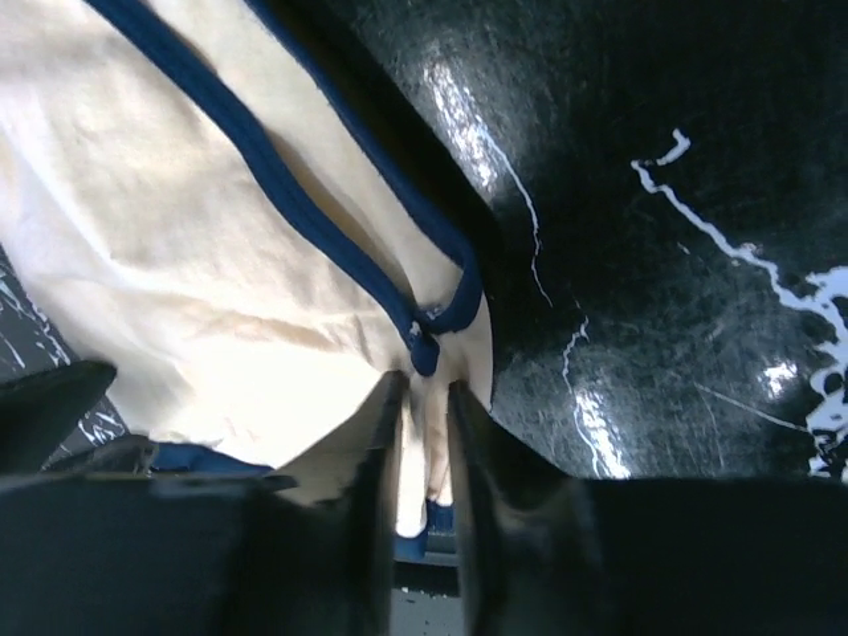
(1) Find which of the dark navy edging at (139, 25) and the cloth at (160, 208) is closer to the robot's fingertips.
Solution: The cloth.
